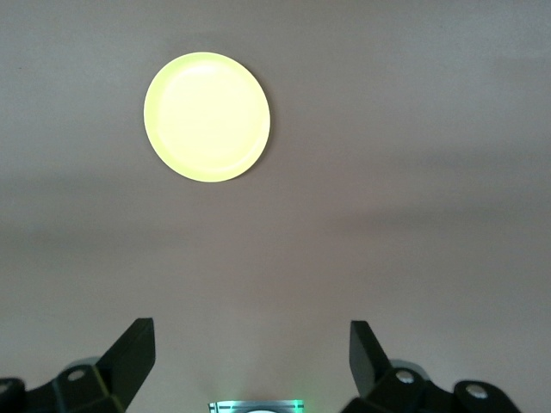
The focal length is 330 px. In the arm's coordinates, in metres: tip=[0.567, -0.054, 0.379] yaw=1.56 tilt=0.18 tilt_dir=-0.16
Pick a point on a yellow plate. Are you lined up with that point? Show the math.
Yellow plate: at (205, 107)
Going straight down, the gripper lands at: (274, 175)
Offset right in the image: about -0.101 m
Offset up in the image: about 0.105 m
Image right, in the arm's axes = (cos(yaw), sin(yaw)) = (cos(1.56), sin(1.56)) = (0.011, 1.000)
Image up, in the arm's axes = (-sin(yaw), cos(yaw)) = (-1.000, 0.011)
Move = offset right * image right + offset up * image up = -0.101 * (0.011, 1.000) + 0.105 * (-1.000, 0.011) = (-0.106, -0.100) m
Target = tip + move = (0.567, -0.054) + (-0.106, -0.100) = (0.461, -0.154) m
Distance to move = sqrt((-0.106)^2 + (-0.100)^2) = 0.146 m
Lined up (within 0.02 m)? 0.146 >= 0.02, so no
